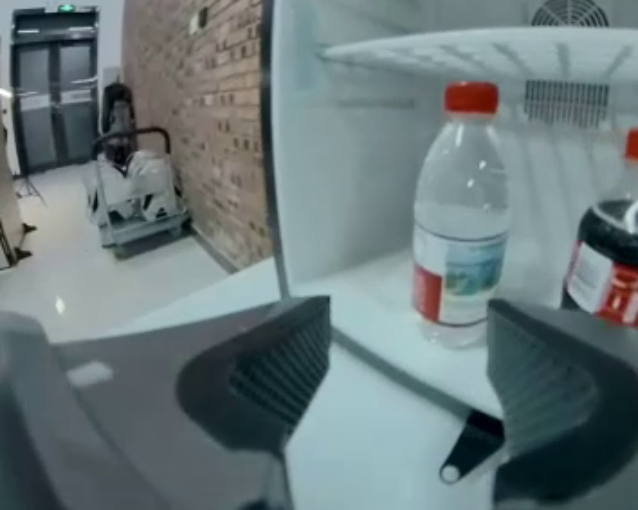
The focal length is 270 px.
- which one closer to camera, point (536, 191) or point (579, 31)? Tell me briefly.
- It looks like point (579, 31) is nearer.
- what is distance of point (411, 72) to the camera
Report lengths in millimetres. A rough figure will do. Tell me briefly.
- Estimated at 241 millimeters.
- Tell me the distance from the viewpoint to point (528, 386). Report lengths in millimetres. A rough figure will do. Tell me briefly.
- It's about 70 millimeters away.
- What depth does the camera see the dark cola bottle at (629, 233) at, in millimetres? A rough figure will do. Tell me briefly.
- The camera is 72 millimeters from the dark cola bottle at (629, 233).
